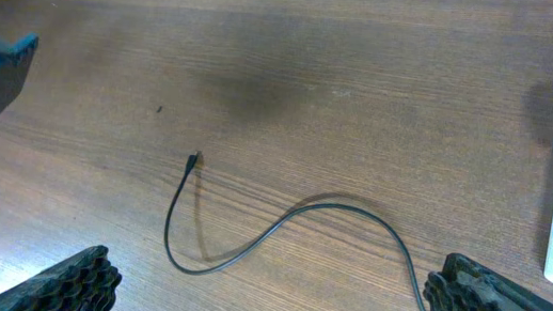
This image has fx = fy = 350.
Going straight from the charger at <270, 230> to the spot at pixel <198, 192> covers 10.6 cm.
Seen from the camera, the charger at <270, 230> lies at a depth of 38.6 cm.
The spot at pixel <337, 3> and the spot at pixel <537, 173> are 30.7 cm apart.
